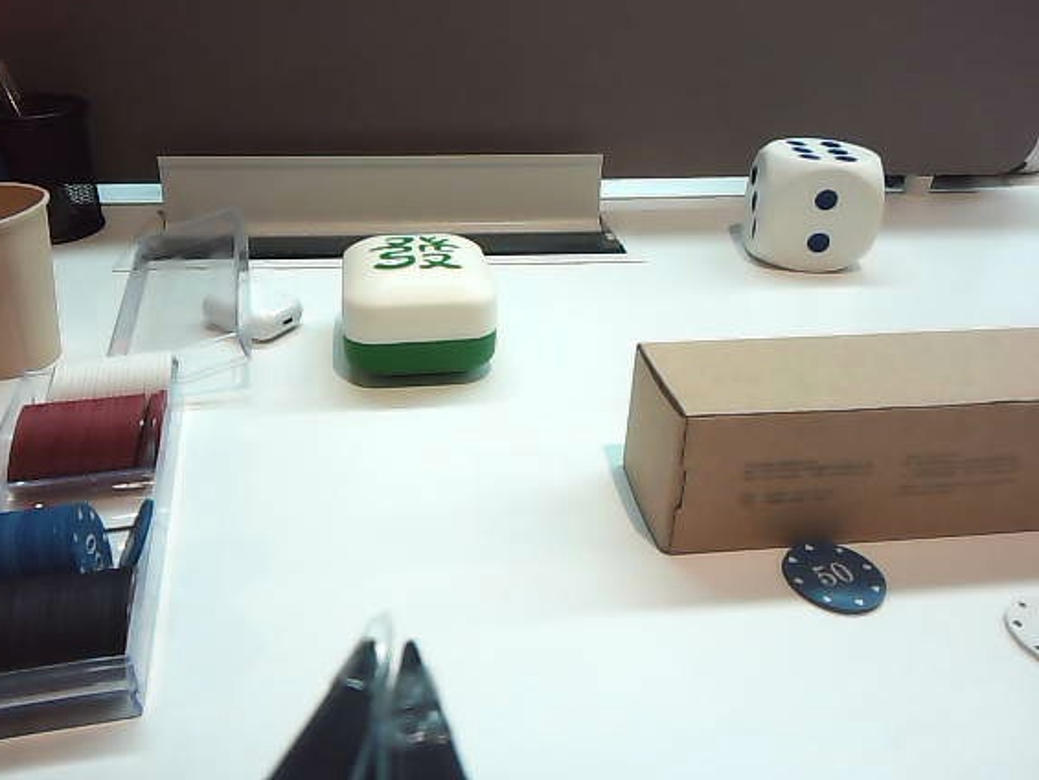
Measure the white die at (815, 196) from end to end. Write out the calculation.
Physical size ≈ 10.0 cm
Endpoints: (806, 271), (822, 139)
Size in the image = √((822 - 806)² + (271 - 139)²) = 133 px
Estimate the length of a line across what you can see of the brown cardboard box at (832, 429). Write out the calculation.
Physical size ≈ 8.8 cm
Endpoints: (828, 337), (837, 539)
Size in the image = √((837 - 828)² + (539 - 337)²) = 202 px
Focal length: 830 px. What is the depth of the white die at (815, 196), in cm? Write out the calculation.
Depth = focal length · physical size / size in the image = 830 · 10.0 / 133 = 62.4 cm
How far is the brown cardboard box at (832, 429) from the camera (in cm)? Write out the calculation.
Depth = focal length · physical size / size in the image = 830 · 8.8 / 202 = 36.2 cm
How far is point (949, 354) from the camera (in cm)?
36.5
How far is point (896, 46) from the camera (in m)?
0.72
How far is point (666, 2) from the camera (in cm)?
68.1
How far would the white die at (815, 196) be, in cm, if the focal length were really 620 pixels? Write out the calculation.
Depth = focal length · physical size / size in the image = 620 · 10.0 / 133 = 46.6 cm
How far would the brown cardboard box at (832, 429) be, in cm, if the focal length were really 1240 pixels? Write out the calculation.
Depth = focal length · physical size / size in the image = 1240 · 8.8 / 202 = 54.0 cm
